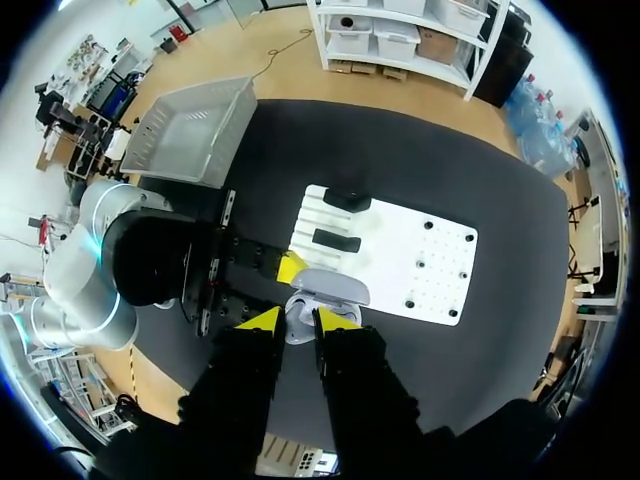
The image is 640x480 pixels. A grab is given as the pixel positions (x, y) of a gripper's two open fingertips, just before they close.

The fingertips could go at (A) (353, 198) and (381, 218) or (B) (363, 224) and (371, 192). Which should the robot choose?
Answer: B

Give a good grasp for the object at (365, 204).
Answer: [[343, 219], [350, 189]]

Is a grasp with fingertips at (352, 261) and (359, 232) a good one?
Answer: Yes

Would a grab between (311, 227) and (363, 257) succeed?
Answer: Yes

